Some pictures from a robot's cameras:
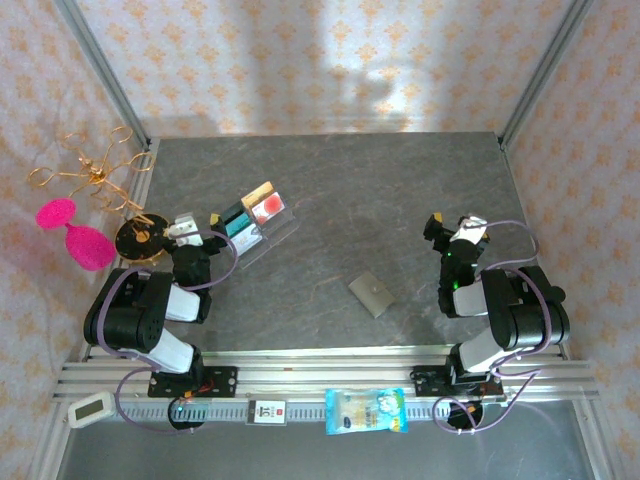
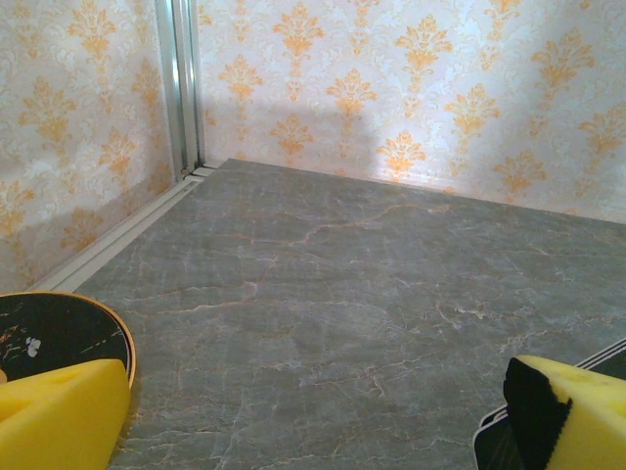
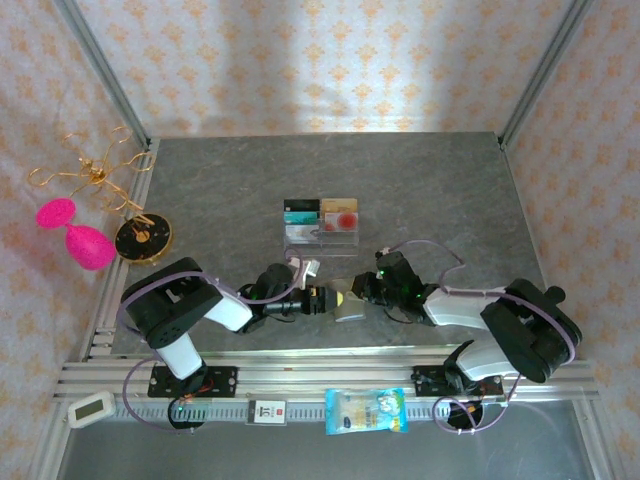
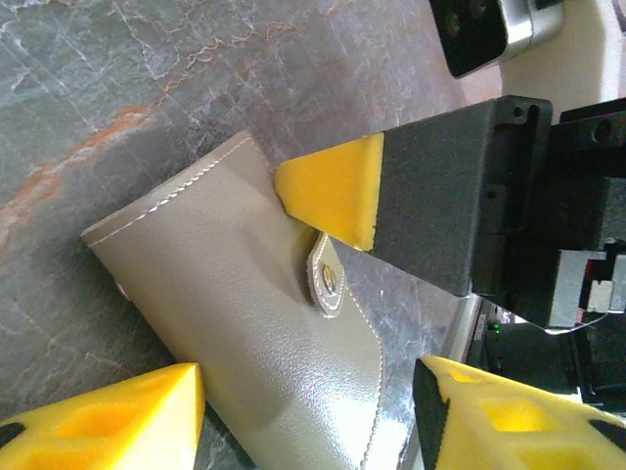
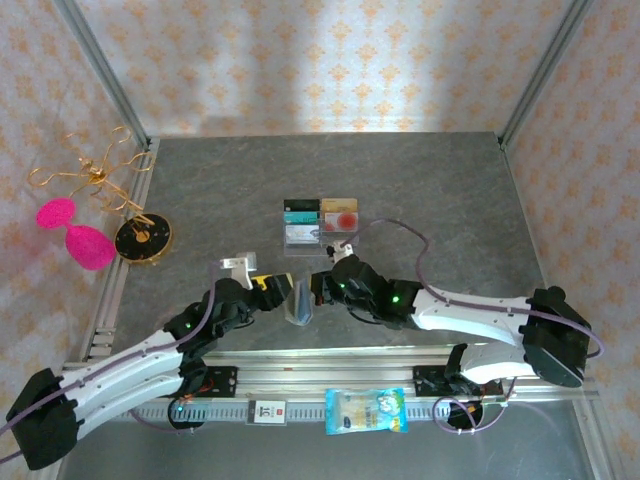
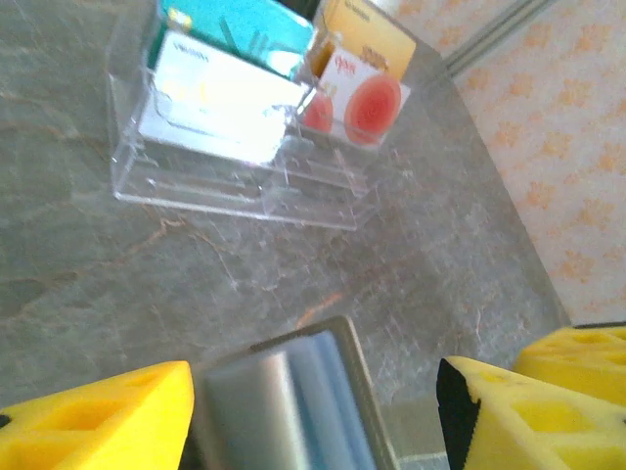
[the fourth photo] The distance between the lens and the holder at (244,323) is 9.8cm.
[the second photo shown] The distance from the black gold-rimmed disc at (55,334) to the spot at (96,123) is 25.1cm.
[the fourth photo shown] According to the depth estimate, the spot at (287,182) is 12.4cm from the camera.
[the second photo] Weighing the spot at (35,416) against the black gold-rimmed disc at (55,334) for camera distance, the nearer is the spot at (35,416).
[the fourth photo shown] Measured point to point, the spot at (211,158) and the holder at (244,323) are 4.7cm apart.
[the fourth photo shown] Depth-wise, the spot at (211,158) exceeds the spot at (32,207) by 2.4cm.
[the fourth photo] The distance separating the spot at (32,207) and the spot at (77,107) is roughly 2.9cm.
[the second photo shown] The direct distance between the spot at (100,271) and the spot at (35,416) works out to 26.1cm.
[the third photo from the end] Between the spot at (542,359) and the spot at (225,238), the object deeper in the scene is the spot at (542,359).
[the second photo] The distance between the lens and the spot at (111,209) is 43.5cm.
